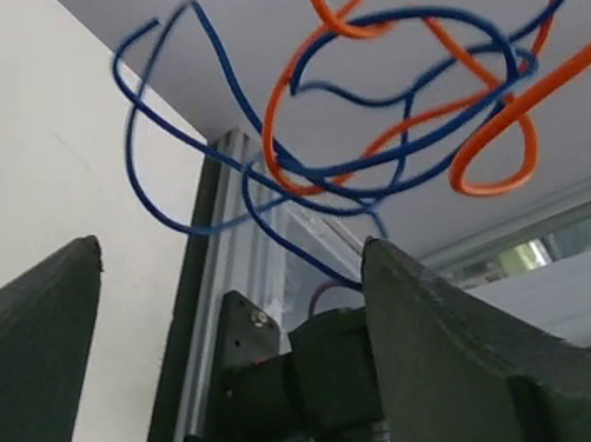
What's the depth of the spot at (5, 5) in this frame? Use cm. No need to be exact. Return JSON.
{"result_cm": 48}

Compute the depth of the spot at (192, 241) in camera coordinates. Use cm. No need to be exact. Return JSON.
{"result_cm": 56}

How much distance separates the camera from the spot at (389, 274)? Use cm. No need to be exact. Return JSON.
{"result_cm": 13}

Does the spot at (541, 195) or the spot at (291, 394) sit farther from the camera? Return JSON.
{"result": "spot at (541, 195)"}

